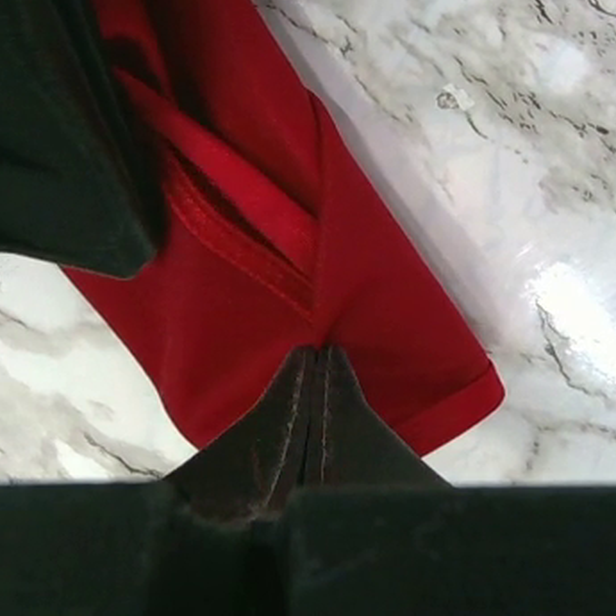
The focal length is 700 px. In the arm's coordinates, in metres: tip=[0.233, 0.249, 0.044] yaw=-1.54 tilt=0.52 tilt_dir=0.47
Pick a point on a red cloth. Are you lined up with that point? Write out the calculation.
Red cloth: at (284, 254)
Where the gripper would land: (352, 303)
Offset right in the picture ≈ -0.010 m
Offset up in the picture ≈ 0.019 m
Picture right, in the arm's axes = (cos(yaw), sin(yaw)) = (cos(-1.54), sin(-1.54)) = (0.031, -1.000)
Picture up, in the arm's axes = (-sin(yaw), cos(yaw)) = (1.000, 0.031)
Move = offset right · picture right + offset up · picture up = -0.010 · (0.031, -1.000) + 0.019 · (1.000, 0.031) = (0.019, 0.011) m
Goal = tip + move = (0.233, 0.249) + (0.019, 0.011) = (0.252, 0.260) m
Length of the move = √(0.019² + 0.011²) = 0.022 m
Lined up (within 0.02 m)? 0.022 ≥ 0.02, so no
